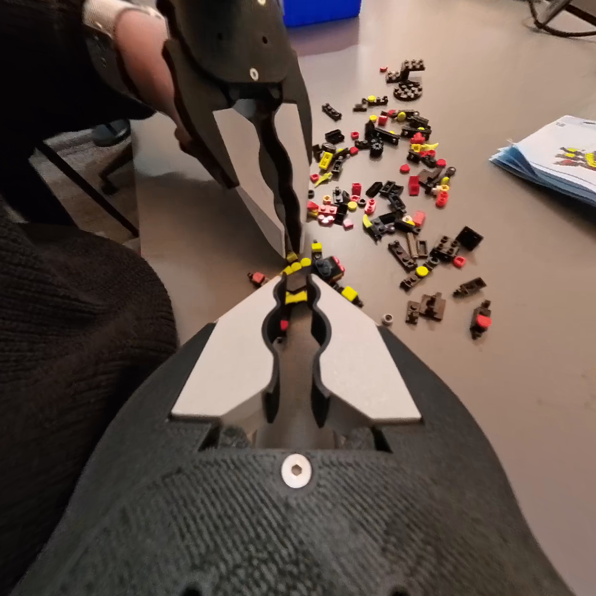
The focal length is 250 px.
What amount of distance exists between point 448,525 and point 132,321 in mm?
182

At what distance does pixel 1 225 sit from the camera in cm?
13.3

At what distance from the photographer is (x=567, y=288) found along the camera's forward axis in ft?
0.595

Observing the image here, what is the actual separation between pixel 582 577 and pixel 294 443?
0.153 m

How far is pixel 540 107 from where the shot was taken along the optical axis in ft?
0.850

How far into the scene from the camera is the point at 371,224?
21.3cm

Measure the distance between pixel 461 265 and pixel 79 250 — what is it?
1.024ft

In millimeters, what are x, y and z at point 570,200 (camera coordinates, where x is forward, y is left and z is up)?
(211, -230, 82)

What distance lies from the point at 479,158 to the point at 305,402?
274 millimetres

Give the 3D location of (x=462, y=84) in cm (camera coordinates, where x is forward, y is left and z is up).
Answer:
(28.6, -18.9, 24.4)

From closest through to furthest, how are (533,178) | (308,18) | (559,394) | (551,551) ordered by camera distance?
1. (551,551)
2. (559,394)
3. (533,178)
4. (308,18)

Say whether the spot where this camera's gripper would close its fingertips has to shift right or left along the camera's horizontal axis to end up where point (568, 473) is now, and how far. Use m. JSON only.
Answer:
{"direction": "right", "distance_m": 0.151}

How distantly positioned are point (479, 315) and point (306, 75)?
0.355 meters

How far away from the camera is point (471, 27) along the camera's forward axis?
1.090 ft

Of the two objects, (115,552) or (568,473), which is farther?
(568,473)

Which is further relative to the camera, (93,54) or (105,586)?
(93,54)

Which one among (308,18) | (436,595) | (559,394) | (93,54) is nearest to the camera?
(436,595)

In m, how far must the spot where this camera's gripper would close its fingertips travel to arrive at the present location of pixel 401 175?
0.167

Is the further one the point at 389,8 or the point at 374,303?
the point at 389,8

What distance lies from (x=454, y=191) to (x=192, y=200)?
0.249 metres

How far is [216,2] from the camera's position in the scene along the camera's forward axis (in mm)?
132

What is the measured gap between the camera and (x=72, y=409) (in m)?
0.118

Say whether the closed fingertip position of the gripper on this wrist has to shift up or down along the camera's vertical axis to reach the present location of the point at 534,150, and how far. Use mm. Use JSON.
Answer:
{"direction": "up", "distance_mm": 116}

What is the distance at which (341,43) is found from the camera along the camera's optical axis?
34.7 centimetres

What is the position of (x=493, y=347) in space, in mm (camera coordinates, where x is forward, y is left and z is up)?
(170, -133, -34)

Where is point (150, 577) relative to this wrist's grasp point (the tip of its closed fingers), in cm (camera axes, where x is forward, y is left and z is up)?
(-11.5, 2.2, -5.7)

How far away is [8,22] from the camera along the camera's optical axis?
174mm
